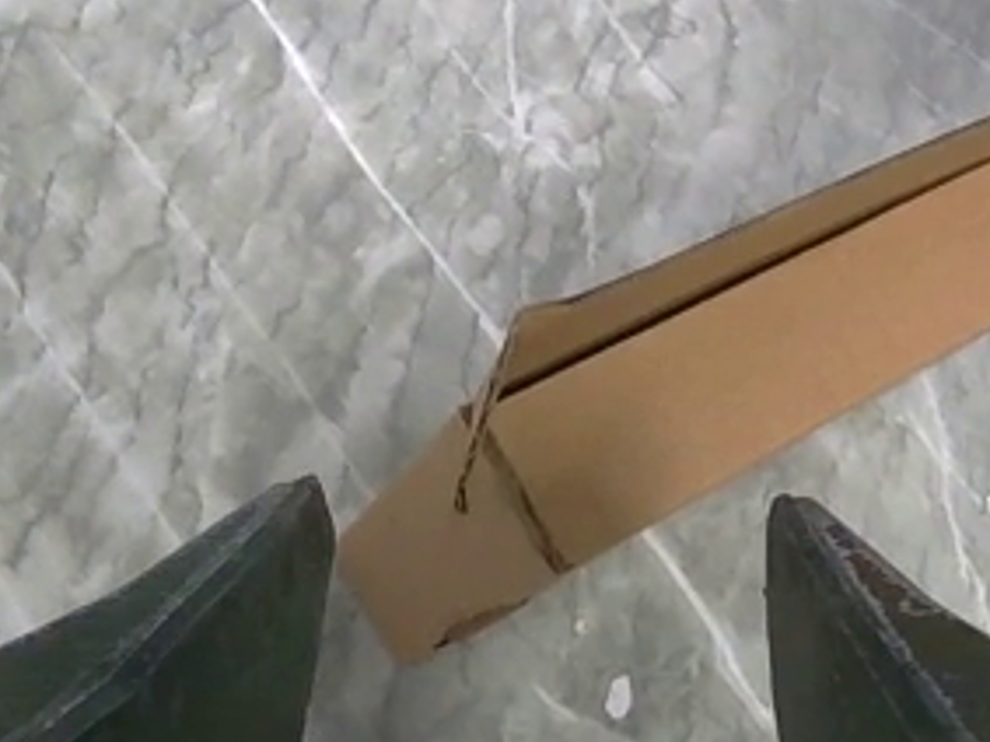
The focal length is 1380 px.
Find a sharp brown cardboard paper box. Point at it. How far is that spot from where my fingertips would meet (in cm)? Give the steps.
Where the fingertips would meet: pixel (542, 525), depth ≈ 14.9 cm
Sharp brown cardboard paper box: pixel (638, 390), depth ≈ 19.3 cm
Ahead = object depth − fingertip depth = 19.3 − 14.9 = 4.4 cm
Right of the fingertips ≈ 1.2 cm
Down from the fingertips ≈ -1.4 cm
Total distance = √(ahead² + right² + down²) = √(4.4² + 1.2² + (-1.4)²) = 4.8 cm
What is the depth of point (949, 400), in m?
0.319
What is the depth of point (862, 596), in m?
0.110
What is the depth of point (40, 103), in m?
0.263
